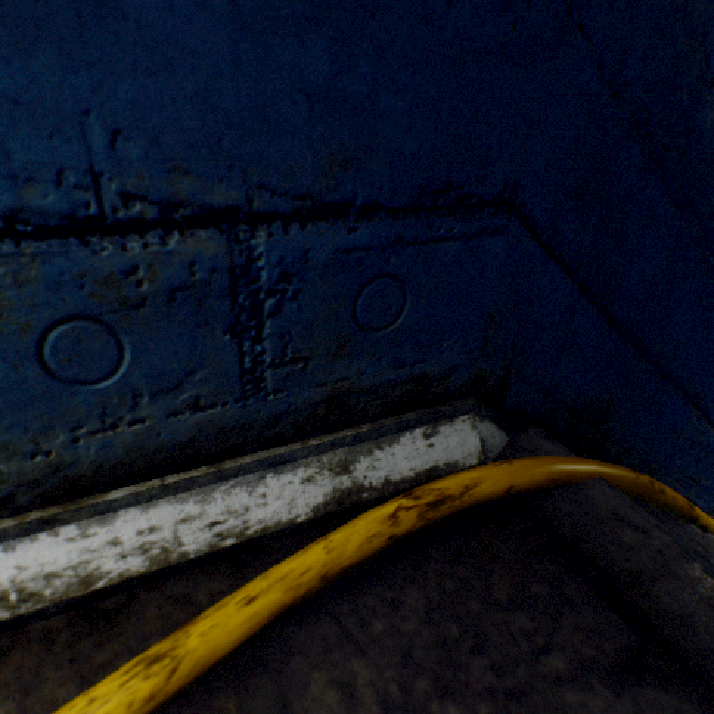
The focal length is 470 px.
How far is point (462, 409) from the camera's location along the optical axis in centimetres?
114

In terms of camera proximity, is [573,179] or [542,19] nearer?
[542,19]

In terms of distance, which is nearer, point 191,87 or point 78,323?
point 191,87

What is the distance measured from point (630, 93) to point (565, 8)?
235 mm

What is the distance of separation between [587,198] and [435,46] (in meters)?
0.47

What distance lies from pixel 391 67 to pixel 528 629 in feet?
3.10

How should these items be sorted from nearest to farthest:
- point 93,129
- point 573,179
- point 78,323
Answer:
1. point 93,129
2. point 78,323
3. point 573,179

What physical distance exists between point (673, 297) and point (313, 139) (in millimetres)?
1132

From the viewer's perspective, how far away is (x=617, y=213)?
3.56 feet

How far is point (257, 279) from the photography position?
775mm

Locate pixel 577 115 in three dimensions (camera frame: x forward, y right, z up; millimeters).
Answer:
(915, 396, 430)

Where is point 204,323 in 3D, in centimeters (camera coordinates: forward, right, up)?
(77, -25, 5)

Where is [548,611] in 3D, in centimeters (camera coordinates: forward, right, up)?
(85, 35, -48)

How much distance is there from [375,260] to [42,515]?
2.39 ft

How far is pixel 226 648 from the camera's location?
2.25 feet

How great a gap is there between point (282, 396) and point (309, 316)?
0.17m

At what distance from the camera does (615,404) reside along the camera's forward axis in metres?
1.50

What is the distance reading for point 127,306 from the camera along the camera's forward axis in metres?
0.70

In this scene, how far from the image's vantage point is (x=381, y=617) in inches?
32.3

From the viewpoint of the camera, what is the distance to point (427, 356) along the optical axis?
103cm

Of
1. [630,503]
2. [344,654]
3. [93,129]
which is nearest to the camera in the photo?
[93,129]

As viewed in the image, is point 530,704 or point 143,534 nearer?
point 530,704

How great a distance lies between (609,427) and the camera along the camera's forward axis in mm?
1555
